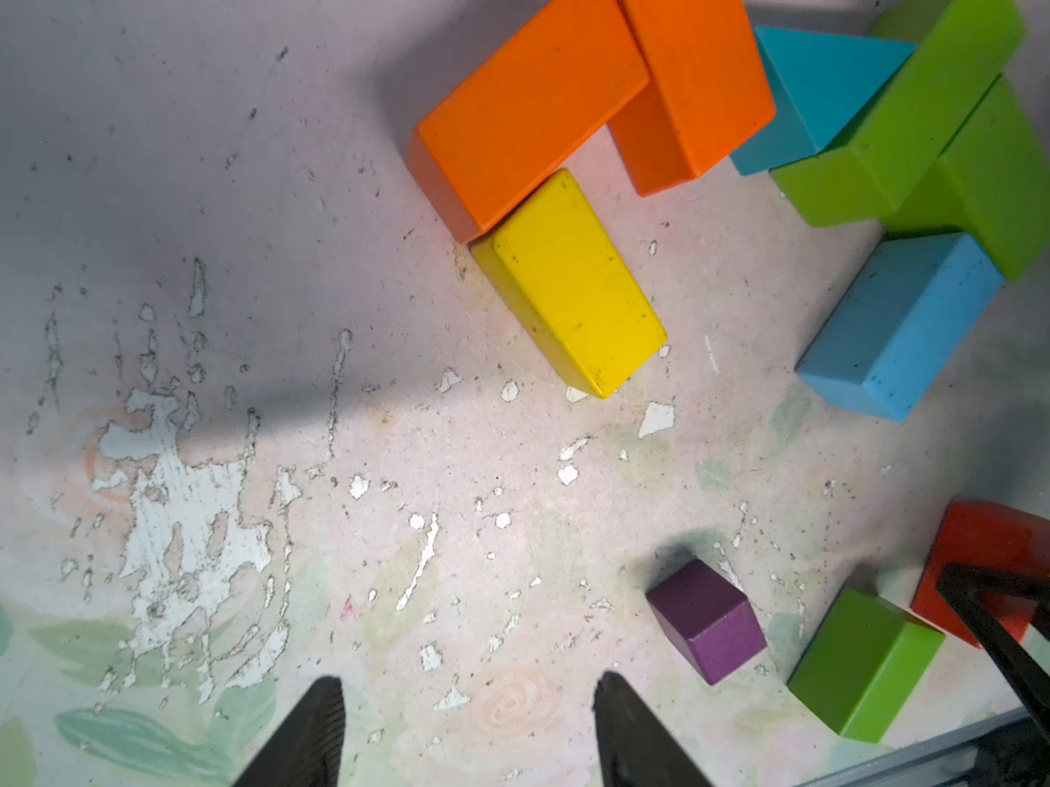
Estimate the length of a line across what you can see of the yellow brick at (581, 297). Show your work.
Real size ≈ 5.8 cm
Opposite edges: (517, 209), (634, 371)
Apparent size = √((634 - 517)² + (371 - 209)²) = 200 px
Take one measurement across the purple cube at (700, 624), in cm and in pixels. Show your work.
Real size ≈ 3.4 cm
Opposite edges: (673, 644), (743, 594)
Apparent size = √((743 - 673)² + (644 - 594)²) = 86 px
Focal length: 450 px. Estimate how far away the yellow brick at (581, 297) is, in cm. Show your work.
Distance from the camera = focal length × real size / apparent size = 450 × 5.8 / 200 = 13.1 cm
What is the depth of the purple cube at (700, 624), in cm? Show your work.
Distance from the camera = focal length × real size / apparent size = 450 × 3.4 / 86 = 17.8 cm
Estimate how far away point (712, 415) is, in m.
0.183
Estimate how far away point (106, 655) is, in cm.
15.7
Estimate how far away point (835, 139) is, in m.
0.139
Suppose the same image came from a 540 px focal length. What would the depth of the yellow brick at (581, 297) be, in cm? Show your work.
Distance from the camera = focal length × real size / apparent size = 540 × 5.8 / 200 = 15.7 cm
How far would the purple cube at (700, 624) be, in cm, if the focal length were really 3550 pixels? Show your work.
Distance from the camera = focal length × real size / apparent size = 3550 × 3.4 / 86 = 140.3 cm
